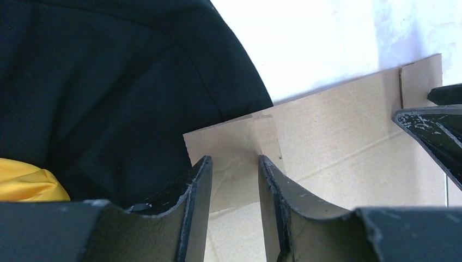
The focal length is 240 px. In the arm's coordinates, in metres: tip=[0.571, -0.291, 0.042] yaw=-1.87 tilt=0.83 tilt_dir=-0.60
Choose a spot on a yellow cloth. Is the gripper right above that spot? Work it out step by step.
Yellow cloth: pixel (29, 185)
Spot straight below the gripper: (231, 159)
Gap right in the picture ≈ -0.101 m
Gap up in the picture ≈ -0.001 m
Picture right, in the arm's axes = (cos(yaw), sin(yaw)) = (cos(-1.87), sin(-1.87)) = (-0.295, -0.956)
Picture up, in the arm's axes = (-sin(yaw), cos(yaw)) = (0.956, -0.295)
Move = gap right × picture right + gap up × picture up = -0.101 × (-0.295, -0.956) + (-0.001) × (0.956, -0.295) = (0.029, 0.097) m
Goal = tip + move = (0.571, -0.291) + (0.029, 0.097) = (0.600, -0.194) m
Length of the move = √(0.029² + 0.097²) = 0.101 m
Lined up (within 0.02 m)? 0.101 ≥ 0.02, so no
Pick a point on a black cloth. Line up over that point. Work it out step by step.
Black cloth: pixel (127, 72)
Spot straight below the gripper: (231, 159)
Gap right in the picture ≈ -0.060 m
Gap up in the picture ≈ 0.052 m
Picture right, in the arm's axes = (cos(yaw), sin(yaw)) = (cos(-1.87), sin(-1.87)) = (-0.295, -0.956)
Picture up, in the arm's axes = (-sin(yaw), cos(yaw)) = (0.956, -0.295)
Move = gap right × picture right + gap up × picture up = -0.060 × (-0.295, -0.956) + 0.052 × (0.956, -0.295) = (0.067, 0.042) m
Goal = tip + move = (0.571, -0.291) + (0.067, 0.042) = (0.638, -0.249) m
Length of the move = √(0.067² + 0.042²) = 0.079 m
Lined up to begin with (within 0.02 m)? 0.079 ≥ 0.02, so no
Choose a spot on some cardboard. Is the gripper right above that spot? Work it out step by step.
Cardboard: pixel (353, 158)
Spot straight below the gripper: (231, 159)
Gap right in the picture ≈ 0.113 m
Gap up in the picture ≈ -0.009 m
Picture right, in the arm's axes = (cos(yaw), sin(yaw)) = (cos(-1.87), sin(-1.87)) = (-0.295, -0.956)
Picture up, in the arm's axes = (-sin(yaw), cos(yaw)) = (0.956, -0.295)
Move = gap right × picture right + gap up × picture up = 0.113 × (-0.295, -0.956) + (-0.009) × (0.956, -0.295) = (-0.042, -0.105) m
Goal = tip + move = (0.571, -0.291) + (-0.042, -0.105) = (0.529, -0.396) m
Length of the move = √((-0.042)² + (-0.105)²) = 0.113 m
Lined up (within 0.02 m)? 0.113 ≥ 0.02, so no
